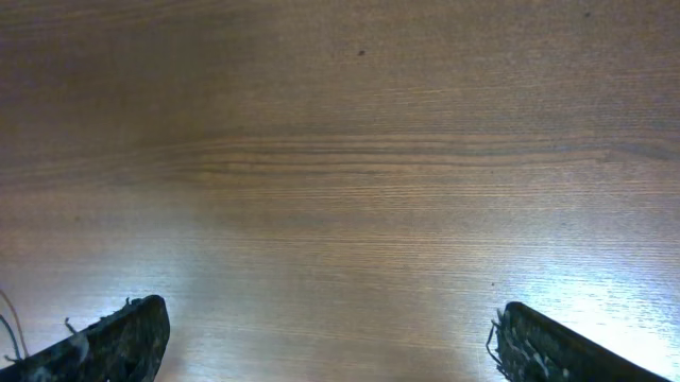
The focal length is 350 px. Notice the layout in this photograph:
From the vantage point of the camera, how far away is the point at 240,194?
1.184 ft

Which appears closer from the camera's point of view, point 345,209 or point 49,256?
point 345,209

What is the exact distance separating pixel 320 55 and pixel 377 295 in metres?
0.241

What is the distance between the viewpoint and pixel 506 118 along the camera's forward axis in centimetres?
30.2

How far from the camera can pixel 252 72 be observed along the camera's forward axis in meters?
0.343

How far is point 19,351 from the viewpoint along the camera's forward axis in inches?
17.75

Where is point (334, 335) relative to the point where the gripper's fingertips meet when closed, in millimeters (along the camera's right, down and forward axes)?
(-3, 117, 264)

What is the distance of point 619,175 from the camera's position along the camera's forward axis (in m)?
0.289

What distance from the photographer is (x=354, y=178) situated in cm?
33.5

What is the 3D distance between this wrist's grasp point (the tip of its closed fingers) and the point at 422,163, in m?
0.247

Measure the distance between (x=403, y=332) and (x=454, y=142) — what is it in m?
0.193

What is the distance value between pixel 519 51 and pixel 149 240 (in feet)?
1.381

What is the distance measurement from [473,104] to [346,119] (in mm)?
115

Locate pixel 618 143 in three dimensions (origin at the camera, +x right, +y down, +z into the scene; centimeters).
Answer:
(23.7, -3.9, 28.7)

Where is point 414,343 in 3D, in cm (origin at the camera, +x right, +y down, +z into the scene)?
(7.8, 15.3, 34.3)

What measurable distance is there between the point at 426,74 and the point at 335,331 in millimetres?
269

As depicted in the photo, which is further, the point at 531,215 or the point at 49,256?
the point at 49,256

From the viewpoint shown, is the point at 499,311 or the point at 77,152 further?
the point at 77,152

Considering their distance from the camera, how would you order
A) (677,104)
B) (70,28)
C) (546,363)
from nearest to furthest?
(546,363)
(677,104)
(70,28)

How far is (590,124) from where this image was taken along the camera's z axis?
28.9cm

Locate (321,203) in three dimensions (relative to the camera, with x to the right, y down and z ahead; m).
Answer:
(-0.015, 0.013, 0.345)

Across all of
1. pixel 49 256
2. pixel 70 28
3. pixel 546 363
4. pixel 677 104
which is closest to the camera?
pixel 546 363

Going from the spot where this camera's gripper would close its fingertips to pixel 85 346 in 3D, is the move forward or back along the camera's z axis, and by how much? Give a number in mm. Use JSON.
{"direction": "back", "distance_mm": 30}

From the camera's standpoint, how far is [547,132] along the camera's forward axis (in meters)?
0.296

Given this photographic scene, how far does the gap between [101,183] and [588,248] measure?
0.505 metres

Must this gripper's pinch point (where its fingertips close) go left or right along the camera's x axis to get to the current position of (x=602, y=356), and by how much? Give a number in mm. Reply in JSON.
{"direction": "right", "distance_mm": 50}

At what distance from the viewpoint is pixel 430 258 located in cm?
32.9
